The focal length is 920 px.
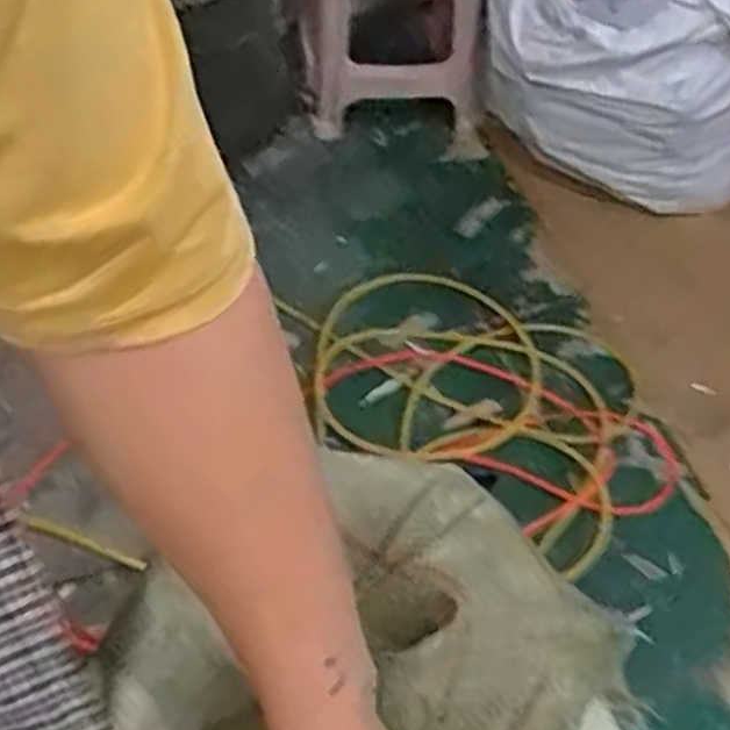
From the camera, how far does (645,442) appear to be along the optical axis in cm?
135.2

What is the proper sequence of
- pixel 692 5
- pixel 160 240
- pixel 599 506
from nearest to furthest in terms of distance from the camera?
pixel 160 240 < pixel 599 506 < pixel 692 5

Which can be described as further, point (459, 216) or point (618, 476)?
point (459, 216)

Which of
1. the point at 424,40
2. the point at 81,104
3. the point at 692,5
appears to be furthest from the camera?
the point at 424,40

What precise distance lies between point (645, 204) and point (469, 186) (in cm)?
31.8

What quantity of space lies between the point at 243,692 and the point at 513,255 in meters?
1.166

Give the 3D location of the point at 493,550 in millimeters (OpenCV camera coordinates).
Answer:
(81, 116, 568)

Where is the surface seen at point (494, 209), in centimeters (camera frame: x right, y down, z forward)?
(23.7, -28.3, 166.0)

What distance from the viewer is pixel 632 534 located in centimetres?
128.4

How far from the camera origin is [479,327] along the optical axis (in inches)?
59.47

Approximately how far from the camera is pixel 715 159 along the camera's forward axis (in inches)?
59.09

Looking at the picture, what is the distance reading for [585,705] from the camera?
0.550m

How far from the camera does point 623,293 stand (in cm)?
191.3

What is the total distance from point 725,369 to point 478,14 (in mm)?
799

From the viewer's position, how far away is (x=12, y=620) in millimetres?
485

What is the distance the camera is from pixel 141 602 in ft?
1.880

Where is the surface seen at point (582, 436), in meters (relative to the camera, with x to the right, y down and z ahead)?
(0.319, 0.104, 1.321)

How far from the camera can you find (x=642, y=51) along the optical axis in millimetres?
1439

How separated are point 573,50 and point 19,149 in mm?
1383

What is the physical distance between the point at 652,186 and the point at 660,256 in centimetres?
33.1

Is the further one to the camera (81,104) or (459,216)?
(459,216)

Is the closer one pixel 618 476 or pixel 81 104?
pixel 81 104

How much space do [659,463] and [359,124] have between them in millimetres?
836
